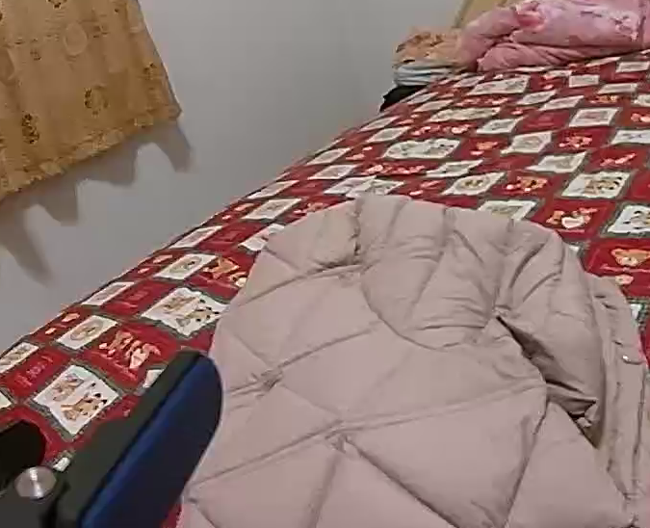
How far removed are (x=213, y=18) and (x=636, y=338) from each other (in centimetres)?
198.1

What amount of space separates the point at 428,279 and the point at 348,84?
2.24m

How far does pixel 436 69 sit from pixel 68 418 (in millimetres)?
1585

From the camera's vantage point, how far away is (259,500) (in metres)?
0.27

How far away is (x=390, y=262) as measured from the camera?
0.38 meters

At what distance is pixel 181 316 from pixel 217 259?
159 millimetres

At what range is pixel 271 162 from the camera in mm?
2234

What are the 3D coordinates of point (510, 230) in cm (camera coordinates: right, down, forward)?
(11.8, -2.0, 36.2)

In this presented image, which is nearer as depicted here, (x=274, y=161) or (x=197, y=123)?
(x=197, y=123)

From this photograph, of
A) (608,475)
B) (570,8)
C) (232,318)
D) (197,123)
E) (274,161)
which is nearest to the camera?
(608,475)

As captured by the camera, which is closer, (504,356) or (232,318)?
(504,356)

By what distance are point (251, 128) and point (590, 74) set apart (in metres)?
1.32

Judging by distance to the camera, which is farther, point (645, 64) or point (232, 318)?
point (645, 64)

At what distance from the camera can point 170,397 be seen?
107mm

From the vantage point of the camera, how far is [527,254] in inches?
13.64

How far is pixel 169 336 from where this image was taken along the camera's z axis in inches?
27.48

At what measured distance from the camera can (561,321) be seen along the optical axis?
0.947 ft

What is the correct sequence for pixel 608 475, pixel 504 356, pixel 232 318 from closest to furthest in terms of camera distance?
pixel 608 475 → pixel 504 356 → pixel 232 318

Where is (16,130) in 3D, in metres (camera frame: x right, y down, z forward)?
(-0.897, -0.336, 1.489)

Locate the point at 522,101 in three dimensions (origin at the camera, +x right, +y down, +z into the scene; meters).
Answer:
(0.416, -0.346, 1.174)

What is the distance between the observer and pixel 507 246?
35.6 centimetres

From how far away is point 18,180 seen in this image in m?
1.50

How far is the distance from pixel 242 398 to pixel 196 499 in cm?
7.6
